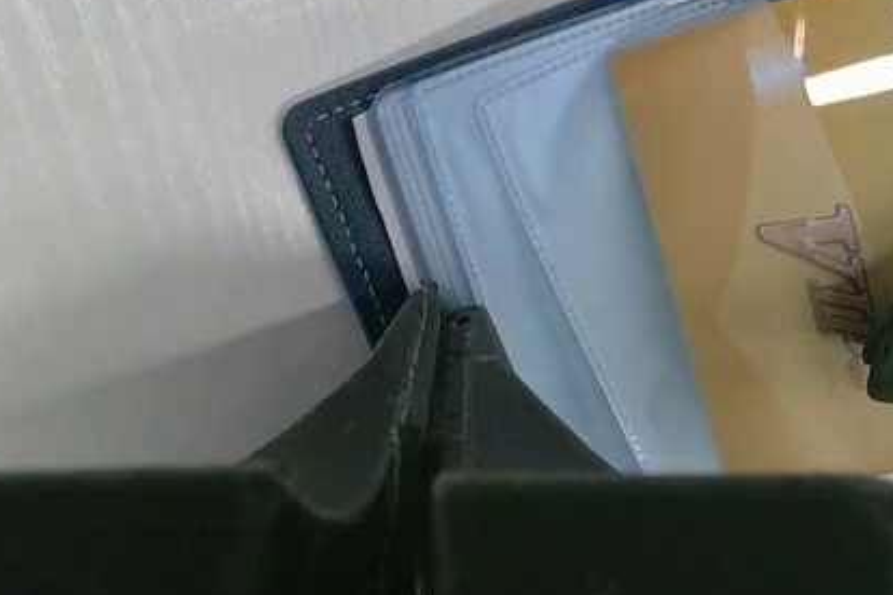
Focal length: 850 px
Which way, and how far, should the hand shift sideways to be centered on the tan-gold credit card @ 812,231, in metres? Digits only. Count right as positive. 0.059
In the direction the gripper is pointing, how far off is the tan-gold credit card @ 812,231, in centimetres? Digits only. 0.6
